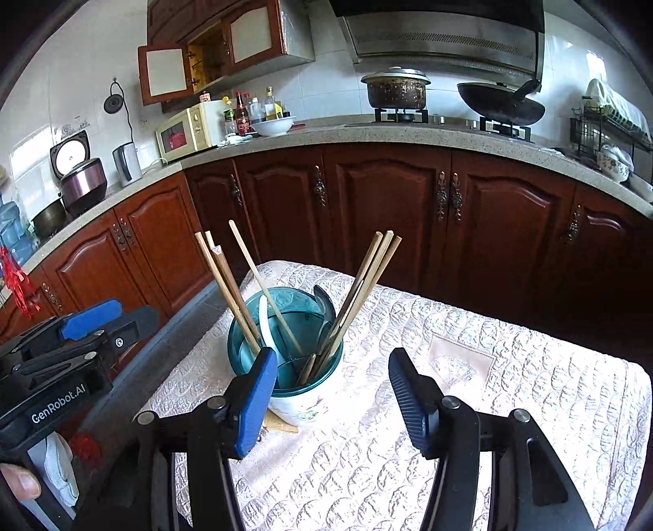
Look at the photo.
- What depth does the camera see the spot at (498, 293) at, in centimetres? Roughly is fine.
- Roughly 73 centimetres from the viewpoint.
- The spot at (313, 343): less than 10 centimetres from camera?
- no
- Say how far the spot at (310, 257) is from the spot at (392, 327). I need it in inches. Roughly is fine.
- Close to 28 inches.
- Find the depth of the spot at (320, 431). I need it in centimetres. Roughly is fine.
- Depth: 28 centimetres.
